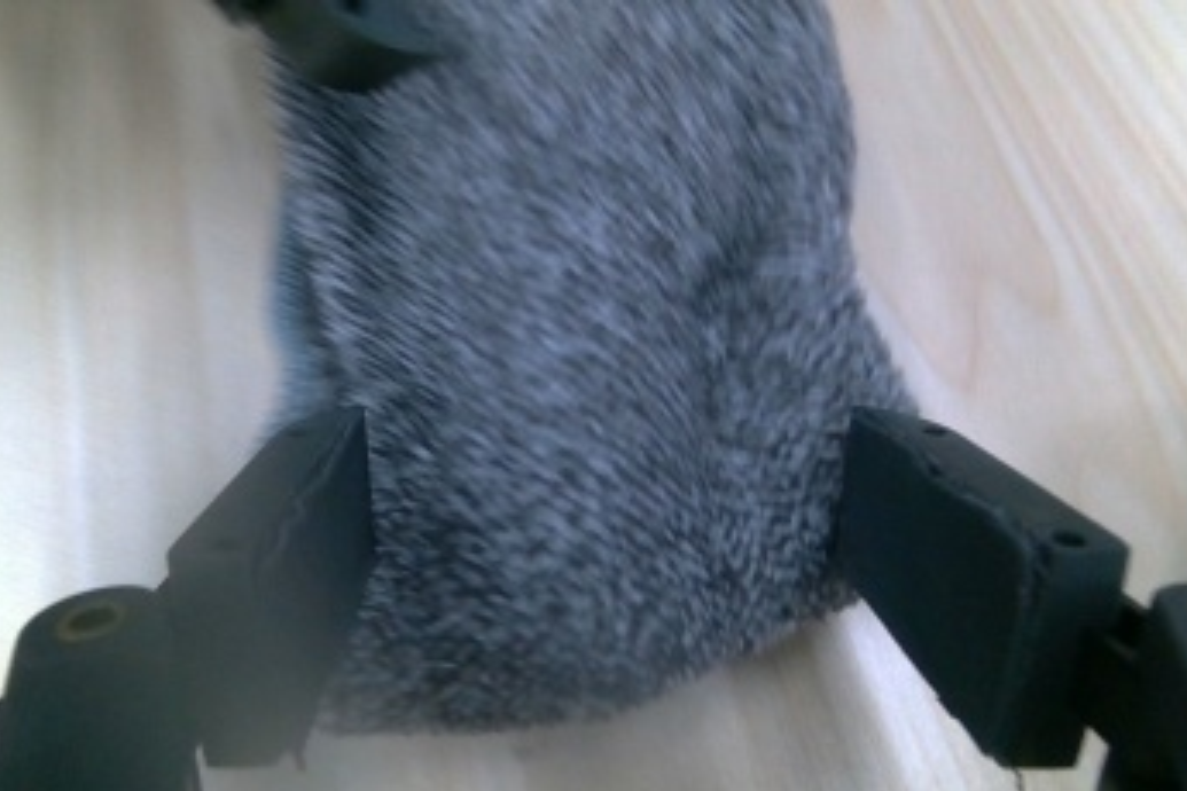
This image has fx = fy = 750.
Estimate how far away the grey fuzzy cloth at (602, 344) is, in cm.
9.9
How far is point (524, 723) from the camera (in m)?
0.092
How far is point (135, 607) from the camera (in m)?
0.062
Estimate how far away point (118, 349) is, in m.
0.141
